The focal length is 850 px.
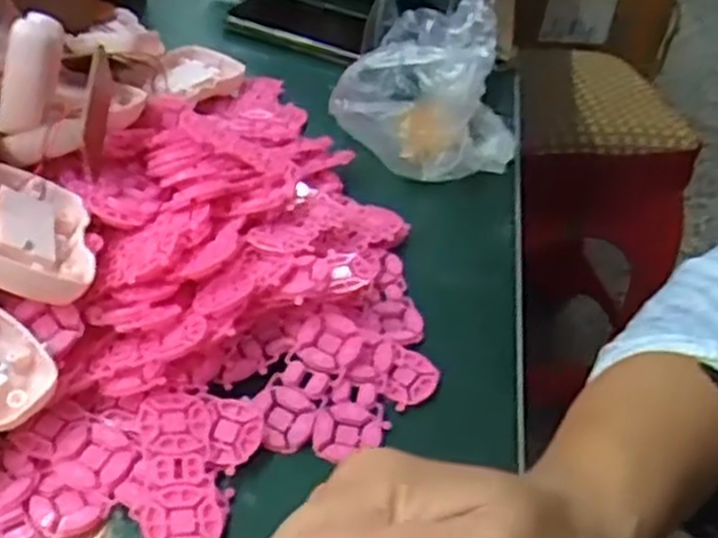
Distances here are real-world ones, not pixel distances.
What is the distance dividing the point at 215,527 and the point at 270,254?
14.0cm

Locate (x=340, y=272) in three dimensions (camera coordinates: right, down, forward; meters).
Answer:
(-0.010, 0.002, 0.421)

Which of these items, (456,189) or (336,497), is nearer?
(336,497)

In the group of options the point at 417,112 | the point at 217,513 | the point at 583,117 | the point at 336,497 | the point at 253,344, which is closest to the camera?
the point at 336,497

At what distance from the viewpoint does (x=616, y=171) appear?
1151mm

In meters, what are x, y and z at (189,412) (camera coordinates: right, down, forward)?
(-0.074, 0.063, 0.363)

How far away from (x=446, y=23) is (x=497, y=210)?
5.85 inches

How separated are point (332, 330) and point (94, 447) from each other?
0.411 feet

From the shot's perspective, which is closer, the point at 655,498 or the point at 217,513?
the point at 655,498

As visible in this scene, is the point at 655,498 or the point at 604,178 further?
the point at 604,178

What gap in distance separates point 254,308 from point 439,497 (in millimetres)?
211

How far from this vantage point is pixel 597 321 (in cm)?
166.4

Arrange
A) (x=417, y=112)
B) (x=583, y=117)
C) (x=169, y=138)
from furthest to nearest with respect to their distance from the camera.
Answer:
(x=583, y=117) → (x=417, y=112) → (x=169, y=138)

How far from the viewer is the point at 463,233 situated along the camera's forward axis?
0.52 meters

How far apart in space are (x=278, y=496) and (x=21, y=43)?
0.24 metres

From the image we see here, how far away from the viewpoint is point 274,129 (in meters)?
0.55

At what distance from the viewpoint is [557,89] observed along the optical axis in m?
1.14

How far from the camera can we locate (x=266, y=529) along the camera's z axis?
0.34 metres

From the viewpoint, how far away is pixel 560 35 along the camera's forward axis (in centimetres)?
183.9

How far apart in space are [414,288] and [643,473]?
0.22m

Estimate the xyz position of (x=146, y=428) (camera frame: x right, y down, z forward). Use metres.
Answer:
(-0.091, 0.068, 0.354)

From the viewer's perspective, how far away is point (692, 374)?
300mm

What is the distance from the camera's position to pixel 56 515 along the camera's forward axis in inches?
12.88
